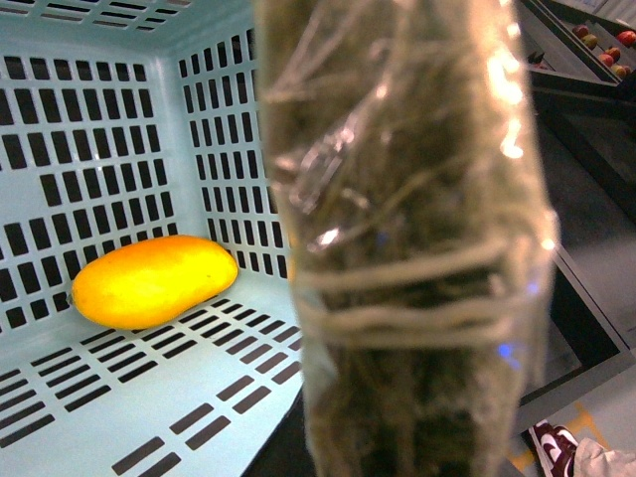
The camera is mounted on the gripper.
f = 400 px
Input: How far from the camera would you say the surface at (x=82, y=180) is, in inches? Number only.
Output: 11.3
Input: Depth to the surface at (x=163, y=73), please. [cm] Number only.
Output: 31.2
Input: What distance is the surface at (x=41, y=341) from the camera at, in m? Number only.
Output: 0.280
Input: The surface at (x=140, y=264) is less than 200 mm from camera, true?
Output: No
